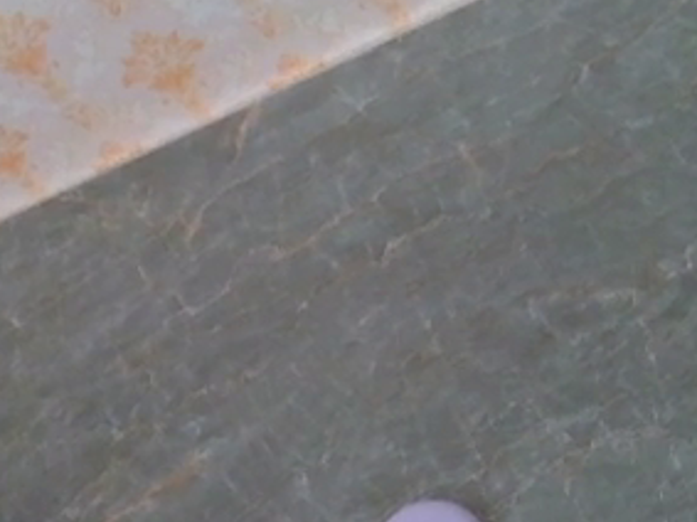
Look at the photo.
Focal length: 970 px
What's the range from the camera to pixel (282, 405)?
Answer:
About 18.4 inches.
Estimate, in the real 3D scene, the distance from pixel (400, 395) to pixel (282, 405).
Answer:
About 2.5 inches.
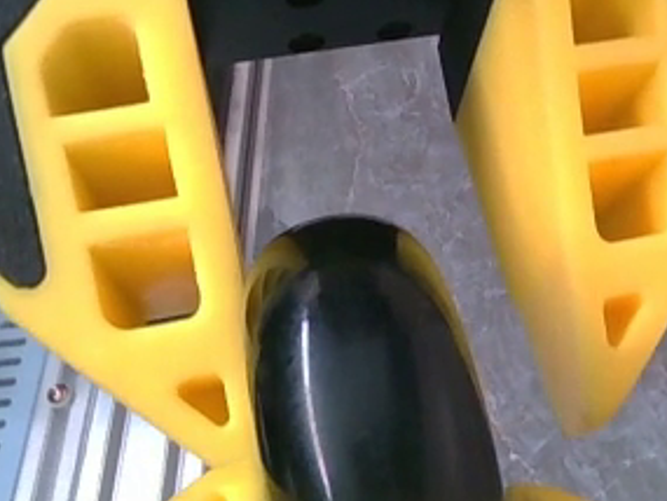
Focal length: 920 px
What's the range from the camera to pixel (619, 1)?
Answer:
About 4.2 inches.
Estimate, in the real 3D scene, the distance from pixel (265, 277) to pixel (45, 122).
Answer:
About 1.2 inches.
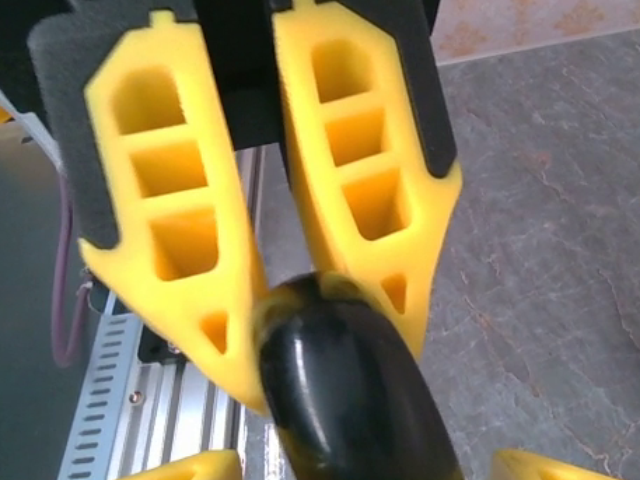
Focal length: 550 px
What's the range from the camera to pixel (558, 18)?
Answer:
About 26.1 inches.
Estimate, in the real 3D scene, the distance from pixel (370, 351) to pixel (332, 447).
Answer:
About 0.5 inches.
